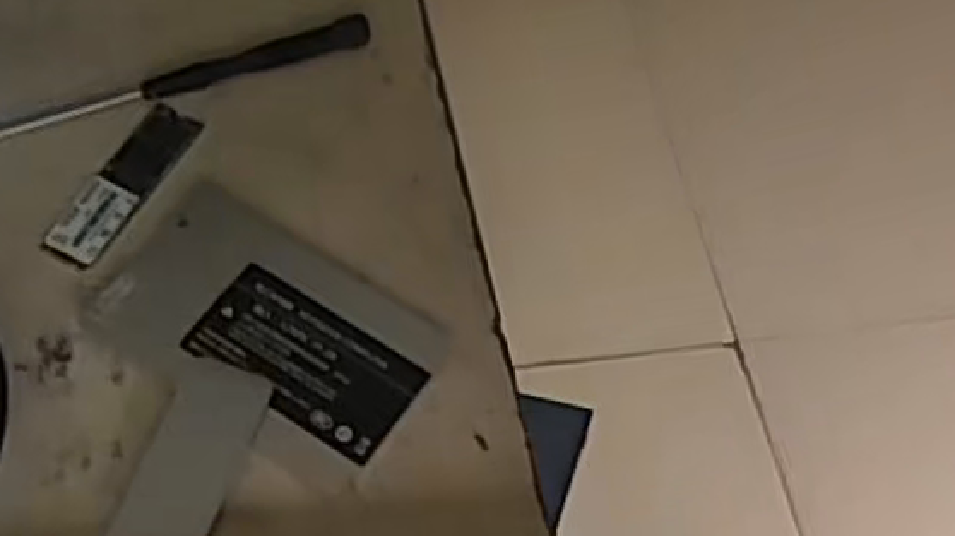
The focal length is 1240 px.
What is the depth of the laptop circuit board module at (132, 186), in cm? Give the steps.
Endpoints: (181, 113), (62, 258)
Actual span ≈ 7.0 cm
Span in the image = sqrt((181 - 62)^2 + (258 - 113)^2) = 188 px
Depth = focal length * actual span / span in the image = 1240 * 7.0 / 188 = 46.2 cm
